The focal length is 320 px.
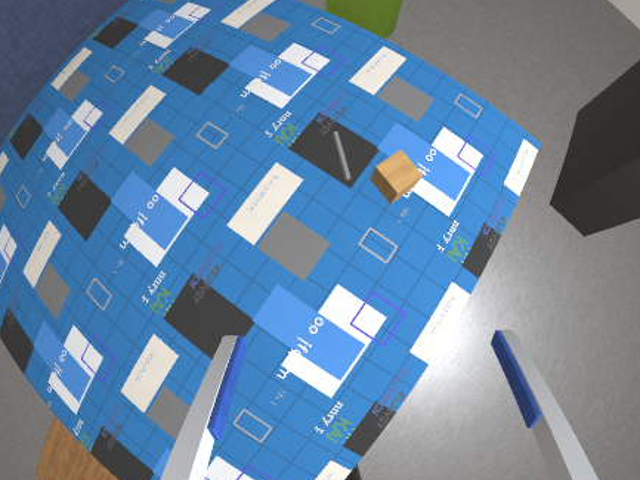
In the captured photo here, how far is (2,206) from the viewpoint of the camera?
0.404 metres

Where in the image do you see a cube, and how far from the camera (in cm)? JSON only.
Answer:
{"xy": [395, 176], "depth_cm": 36.7}

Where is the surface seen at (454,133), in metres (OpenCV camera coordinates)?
(0.193, -0.157, 0.427)

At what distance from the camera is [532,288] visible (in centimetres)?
130.5

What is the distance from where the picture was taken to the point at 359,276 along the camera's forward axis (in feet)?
1.259

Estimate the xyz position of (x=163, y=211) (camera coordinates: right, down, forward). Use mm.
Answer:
(-210, -38, 399)

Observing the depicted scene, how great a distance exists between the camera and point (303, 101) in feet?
1.425

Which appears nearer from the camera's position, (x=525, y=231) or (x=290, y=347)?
(x=290, y=347)

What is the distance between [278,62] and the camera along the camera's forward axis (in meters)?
0.450

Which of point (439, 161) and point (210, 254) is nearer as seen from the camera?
point (210, 254)

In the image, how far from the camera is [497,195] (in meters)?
0.408

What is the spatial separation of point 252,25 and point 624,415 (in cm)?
253.1

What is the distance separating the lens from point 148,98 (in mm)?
439

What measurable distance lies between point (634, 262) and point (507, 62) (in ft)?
4.952

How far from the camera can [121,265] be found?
1.261 ft

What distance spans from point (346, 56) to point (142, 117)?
33.1cm

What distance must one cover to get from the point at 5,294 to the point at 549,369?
1.952 m

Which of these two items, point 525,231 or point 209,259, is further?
point 525,231
